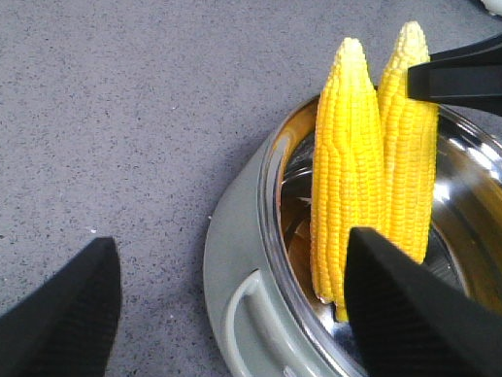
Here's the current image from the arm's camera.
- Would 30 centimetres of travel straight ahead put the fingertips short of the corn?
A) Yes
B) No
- B
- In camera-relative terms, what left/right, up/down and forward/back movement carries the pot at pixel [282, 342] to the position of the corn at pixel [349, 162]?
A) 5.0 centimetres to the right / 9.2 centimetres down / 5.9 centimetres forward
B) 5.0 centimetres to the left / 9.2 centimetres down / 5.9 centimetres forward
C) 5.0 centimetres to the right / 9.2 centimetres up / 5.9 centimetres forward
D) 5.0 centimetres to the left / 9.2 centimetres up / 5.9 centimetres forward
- C
